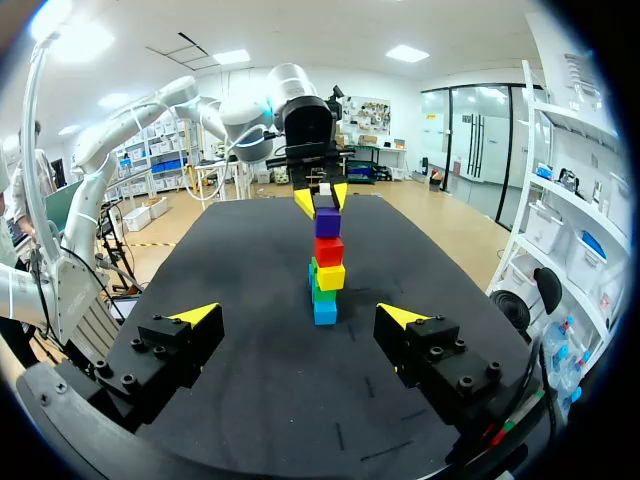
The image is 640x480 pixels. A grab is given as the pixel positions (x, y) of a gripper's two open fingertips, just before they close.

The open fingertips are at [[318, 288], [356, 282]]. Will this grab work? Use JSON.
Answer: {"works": false, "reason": "misses"}

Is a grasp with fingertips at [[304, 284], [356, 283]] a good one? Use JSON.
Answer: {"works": false, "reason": "misses"}

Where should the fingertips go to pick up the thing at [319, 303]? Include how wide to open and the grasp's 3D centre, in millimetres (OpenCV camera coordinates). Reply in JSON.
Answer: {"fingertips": [[304, 244], [352, 244]], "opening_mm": 60, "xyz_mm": [28, 14, 265]}

